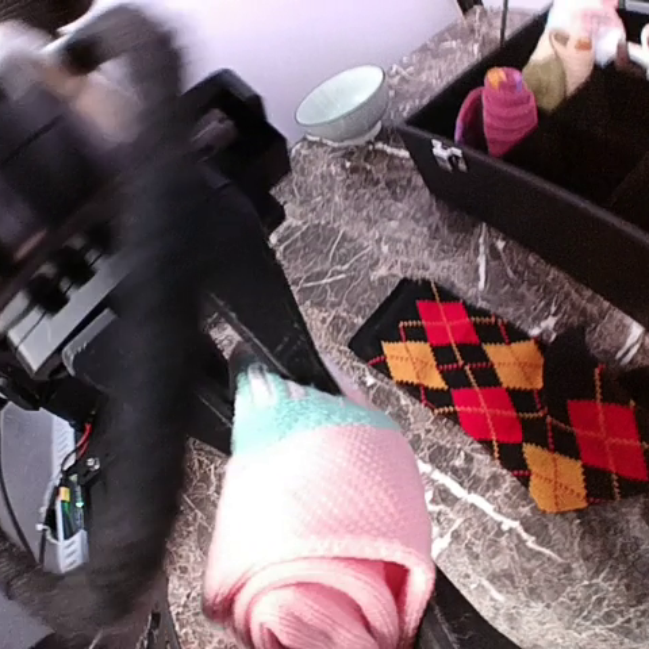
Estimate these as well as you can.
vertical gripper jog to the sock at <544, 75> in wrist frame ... 14 cm up
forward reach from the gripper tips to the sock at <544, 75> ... 27 cm
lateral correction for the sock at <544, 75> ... 21 cm to the right
